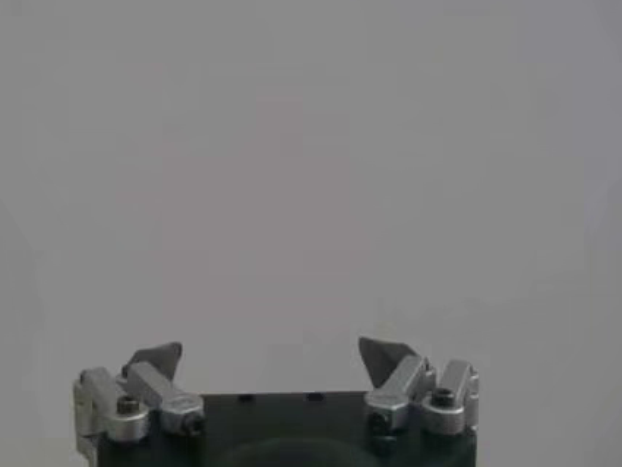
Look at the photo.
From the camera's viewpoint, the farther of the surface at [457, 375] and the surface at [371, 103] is the surface at [371, 103].
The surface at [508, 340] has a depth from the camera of forty-two centimetres.
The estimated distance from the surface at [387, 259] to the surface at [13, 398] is thirty-five centimetres.
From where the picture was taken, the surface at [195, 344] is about forty-one centimetres away.
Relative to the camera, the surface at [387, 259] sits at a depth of forty-three centimetres.
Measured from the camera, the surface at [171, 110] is forty-one centimetres away.
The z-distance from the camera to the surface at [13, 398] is forty centimetres.
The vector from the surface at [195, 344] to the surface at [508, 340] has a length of twenty-seven centimetres.
